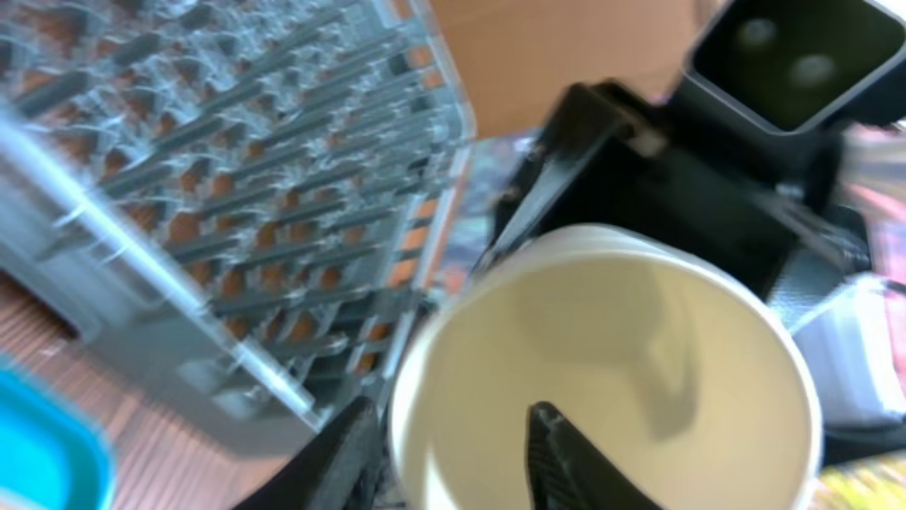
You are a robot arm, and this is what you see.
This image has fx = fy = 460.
axial distance tip to the teal tray at pixel 54,459: 0.10 meters
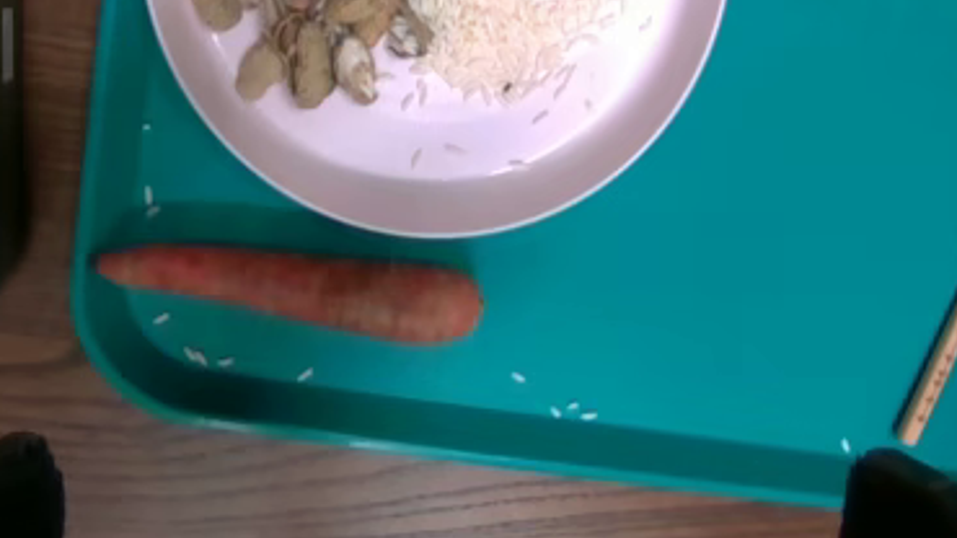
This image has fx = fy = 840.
axial distance tip to the teal tray at pixel 720,306: 0.19 meters
